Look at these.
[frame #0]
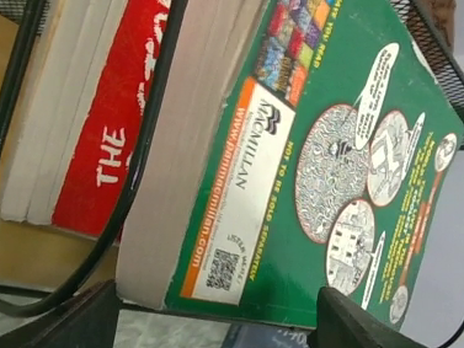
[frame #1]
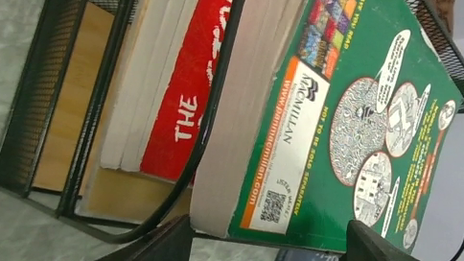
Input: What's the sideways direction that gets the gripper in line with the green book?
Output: right
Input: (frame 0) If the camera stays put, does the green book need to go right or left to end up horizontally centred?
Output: left
